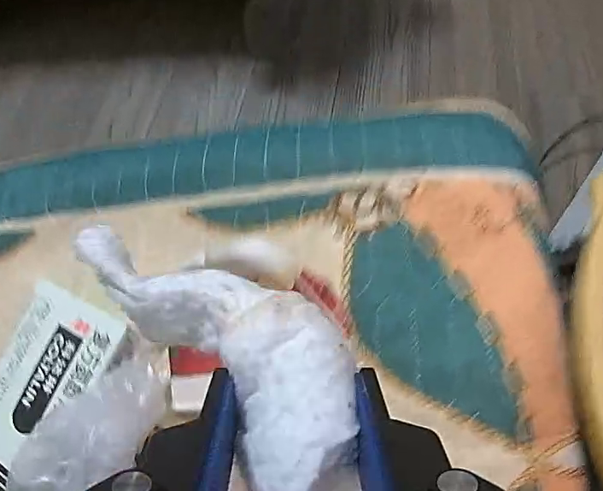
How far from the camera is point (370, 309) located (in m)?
0.270

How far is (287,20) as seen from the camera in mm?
687

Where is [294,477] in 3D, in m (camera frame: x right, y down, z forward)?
(-0.001, 0.047, 0.100)

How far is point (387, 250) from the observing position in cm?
28.2

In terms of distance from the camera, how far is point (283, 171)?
308 millimetres

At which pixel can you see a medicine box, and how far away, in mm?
(55, 369), 260 mm

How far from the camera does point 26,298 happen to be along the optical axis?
11.96 inches

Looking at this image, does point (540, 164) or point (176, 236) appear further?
point (540, 164)

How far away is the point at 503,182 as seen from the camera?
294 mm

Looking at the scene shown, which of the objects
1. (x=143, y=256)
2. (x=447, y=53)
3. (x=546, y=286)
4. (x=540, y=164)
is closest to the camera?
(x=546, y=286)

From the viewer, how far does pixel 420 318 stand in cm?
26.3

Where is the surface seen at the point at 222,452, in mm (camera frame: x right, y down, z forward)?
(-15, 38, 91)

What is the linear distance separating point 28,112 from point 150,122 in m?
0.234

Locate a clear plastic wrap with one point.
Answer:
(97, 428)

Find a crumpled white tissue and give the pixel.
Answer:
(277, 360)

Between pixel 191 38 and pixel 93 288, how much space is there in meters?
0.573

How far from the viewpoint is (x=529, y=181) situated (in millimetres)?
302

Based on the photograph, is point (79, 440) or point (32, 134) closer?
point (79, 440)

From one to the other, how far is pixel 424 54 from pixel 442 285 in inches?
20.25

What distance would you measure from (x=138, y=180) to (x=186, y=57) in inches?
18.89
